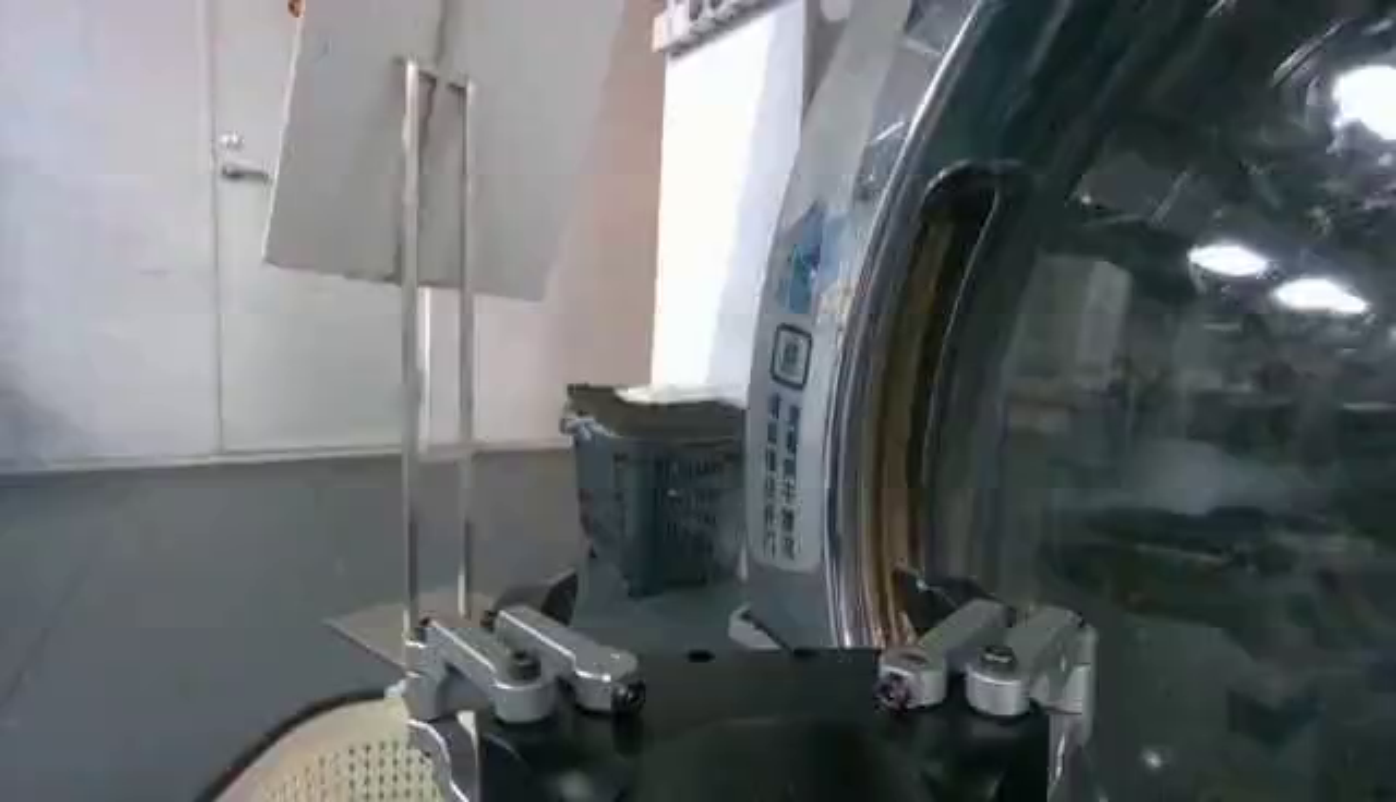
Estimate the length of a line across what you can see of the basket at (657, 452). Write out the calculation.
Actual size ≈ 42.5 cm
Opposite edges: (653, 404), (653, 593)
Apparent size = 593 − 404 = 189 px
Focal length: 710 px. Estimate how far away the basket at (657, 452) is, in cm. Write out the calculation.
Depth = focal length × actual size ÷ apparent size = 710 × 42.5 ÷ 189 = 159.7 cm
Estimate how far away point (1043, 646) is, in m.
0.141
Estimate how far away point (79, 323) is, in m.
2.464
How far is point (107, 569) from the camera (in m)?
1.537
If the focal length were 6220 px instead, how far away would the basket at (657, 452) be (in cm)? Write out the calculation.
Depth = focal length × actual size ÷ apparent size = 6220 × 42.5 ÷ 189 = 1398.7 cm
